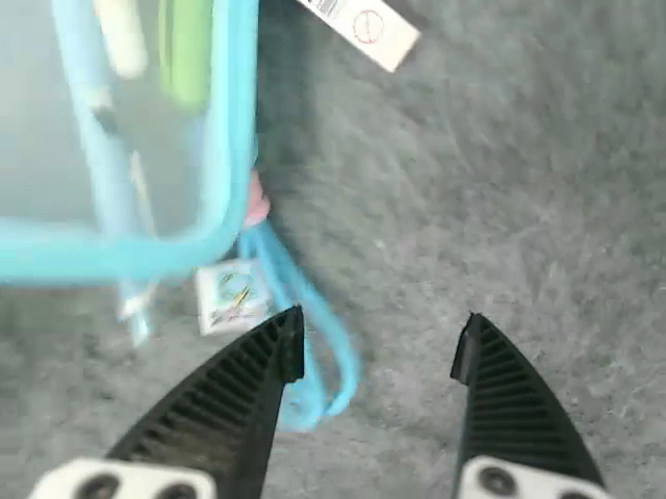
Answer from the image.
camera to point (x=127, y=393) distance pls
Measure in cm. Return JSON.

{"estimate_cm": 22.5}

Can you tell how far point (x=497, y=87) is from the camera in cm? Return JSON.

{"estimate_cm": 18.3}

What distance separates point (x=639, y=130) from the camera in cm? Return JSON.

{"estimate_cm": 18.7}

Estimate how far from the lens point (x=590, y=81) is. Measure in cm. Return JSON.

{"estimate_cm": 18.2}

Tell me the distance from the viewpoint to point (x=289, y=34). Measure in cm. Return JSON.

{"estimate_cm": 17.8}

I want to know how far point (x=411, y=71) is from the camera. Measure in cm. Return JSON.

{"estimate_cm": 18.1}

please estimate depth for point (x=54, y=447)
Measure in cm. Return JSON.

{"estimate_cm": 23.7}

